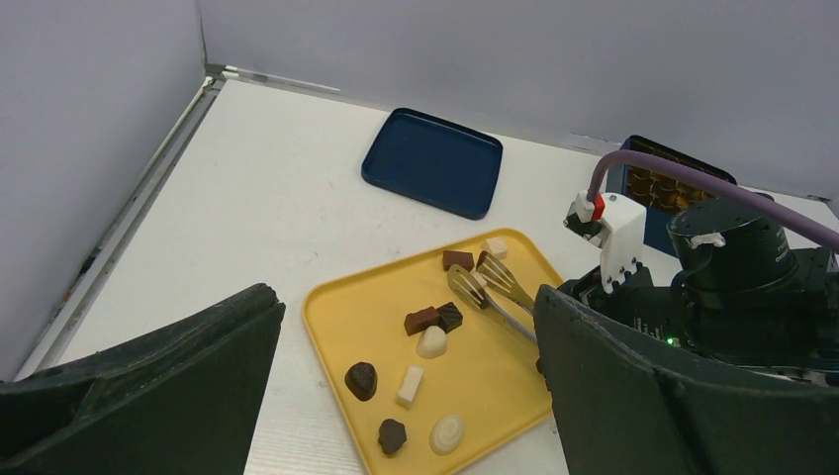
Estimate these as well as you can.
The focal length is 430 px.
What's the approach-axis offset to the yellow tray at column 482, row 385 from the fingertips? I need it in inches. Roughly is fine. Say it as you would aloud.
three inches
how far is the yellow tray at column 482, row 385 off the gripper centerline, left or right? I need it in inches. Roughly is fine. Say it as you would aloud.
right by three inches
